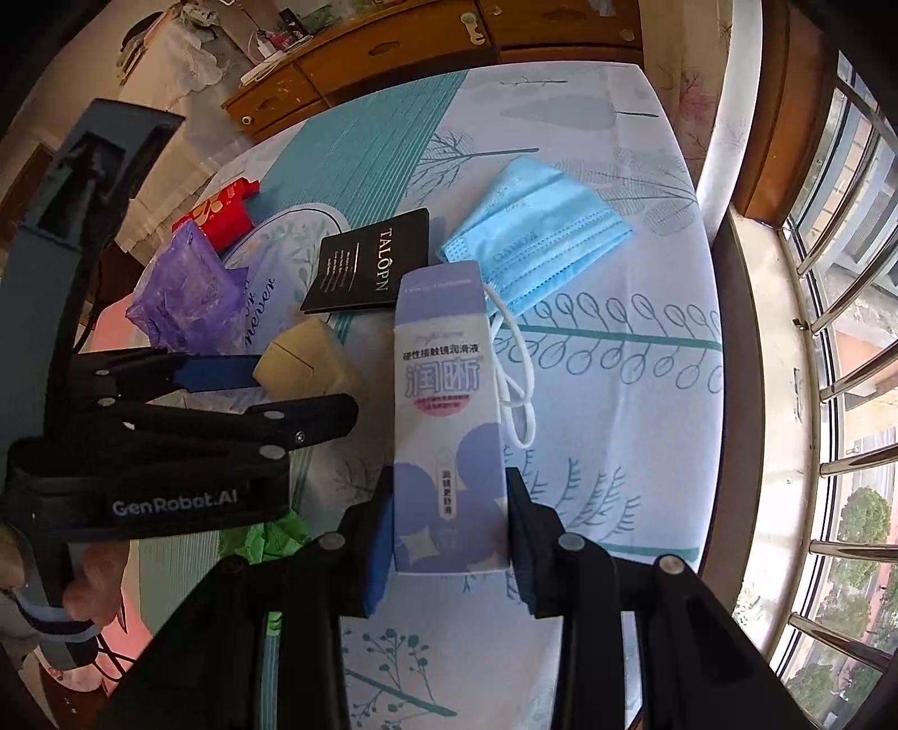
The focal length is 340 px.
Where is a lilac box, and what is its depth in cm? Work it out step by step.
Location: (450, 470)
Edges: (395, 419), (499, 416)
Span in pixels = sqrt((499 - 395)**2 + (419 - 416)**2) = 104 px
Actual span ~ 3.3 cm
Depth = focal length * actual span / span in pixels = 340 * 3.3 / 104 = 10.8 cm
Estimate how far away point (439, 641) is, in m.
0.117
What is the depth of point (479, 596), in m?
0.119
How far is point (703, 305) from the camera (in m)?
0.119
